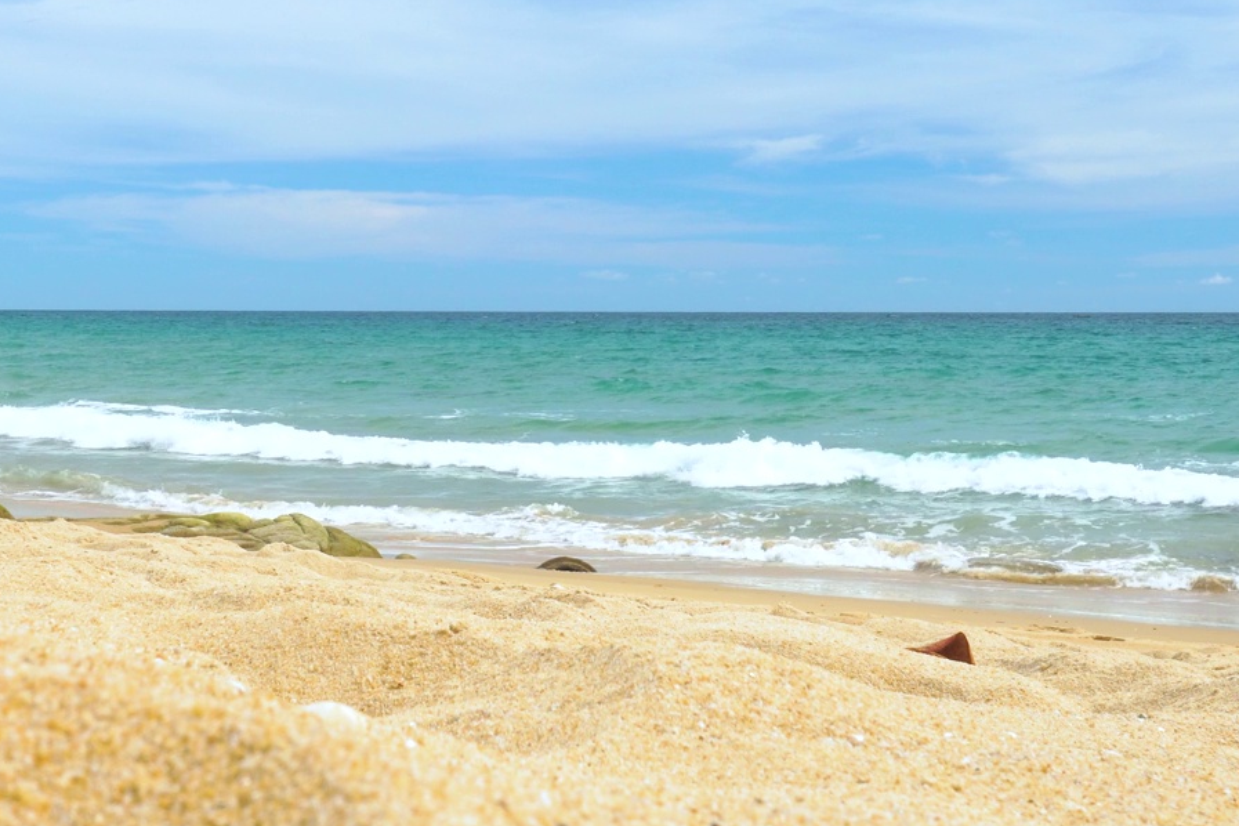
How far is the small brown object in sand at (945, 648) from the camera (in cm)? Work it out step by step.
Edge pixels: (908, 647), (975, 662)
Physical size ≈ 30.4 cm
Apparent size = √((975 - 908)² + (662 - 647)²) = 69 px
Focal length ≈ 1230 px
Depth = focal length · physical size / apparent size = 1230 · 30.4 / 69 = 541.9 cm
